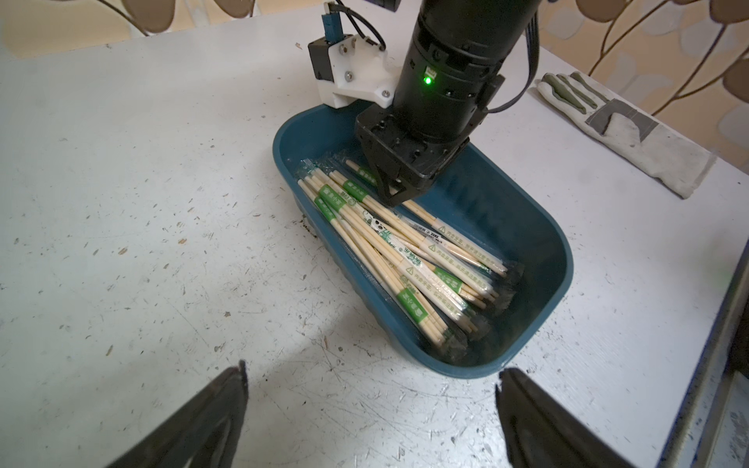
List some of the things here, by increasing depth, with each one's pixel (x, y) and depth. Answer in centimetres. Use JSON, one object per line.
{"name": "blue plastic basket", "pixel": [473, 195], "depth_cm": 27.4}
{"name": "white work glove", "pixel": [656, 149], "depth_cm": 38.2}

